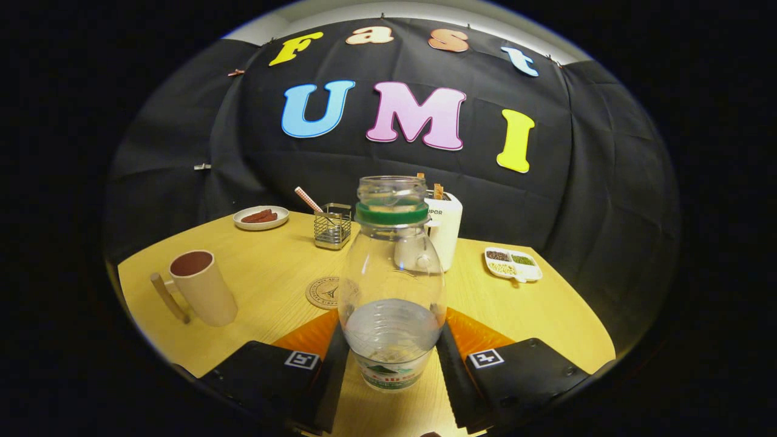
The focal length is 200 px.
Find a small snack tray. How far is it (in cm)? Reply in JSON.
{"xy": [511, 263], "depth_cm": 42.4}
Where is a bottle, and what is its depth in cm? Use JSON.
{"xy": [392, 307], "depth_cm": 8.7}
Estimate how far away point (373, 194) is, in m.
0.084
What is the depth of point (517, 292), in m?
0.325
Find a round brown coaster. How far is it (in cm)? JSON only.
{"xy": [322, 289], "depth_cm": 30.4}
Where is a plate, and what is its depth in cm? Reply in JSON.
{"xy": [252, 226], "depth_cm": 49.0}
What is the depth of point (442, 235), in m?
0.363
